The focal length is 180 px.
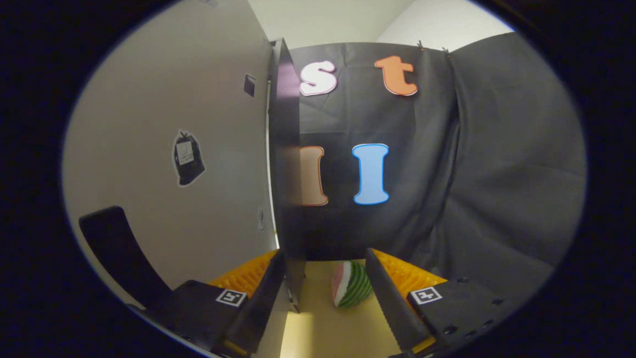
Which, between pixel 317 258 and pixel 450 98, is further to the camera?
pixel 317 258

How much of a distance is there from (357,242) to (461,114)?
91.2 centimetres

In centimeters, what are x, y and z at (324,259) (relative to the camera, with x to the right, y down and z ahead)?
(2.8, 50.7, 89.5)

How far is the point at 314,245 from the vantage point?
2.916ft

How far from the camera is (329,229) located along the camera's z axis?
2.816ft

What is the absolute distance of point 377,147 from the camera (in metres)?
0.754

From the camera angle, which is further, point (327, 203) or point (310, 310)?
point (327, 203)

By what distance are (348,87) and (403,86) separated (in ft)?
0.876

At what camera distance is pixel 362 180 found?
2.593 feet

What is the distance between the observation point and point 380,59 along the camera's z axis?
66.0cm

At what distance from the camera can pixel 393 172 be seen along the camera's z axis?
76.5 cm

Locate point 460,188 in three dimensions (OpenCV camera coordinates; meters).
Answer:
(0.666, 0.049, 0.652)

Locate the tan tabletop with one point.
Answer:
(336,327)

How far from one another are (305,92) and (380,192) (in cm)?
64.2

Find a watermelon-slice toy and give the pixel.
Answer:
(351, 284)

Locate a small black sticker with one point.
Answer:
(188, 158)

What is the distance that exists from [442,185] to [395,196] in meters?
0.254

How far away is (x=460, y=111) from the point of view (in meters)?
0.602

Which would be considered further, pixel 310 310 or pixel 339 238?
pixel 339 238

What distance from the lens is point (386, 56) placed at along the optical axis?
64.9 cm
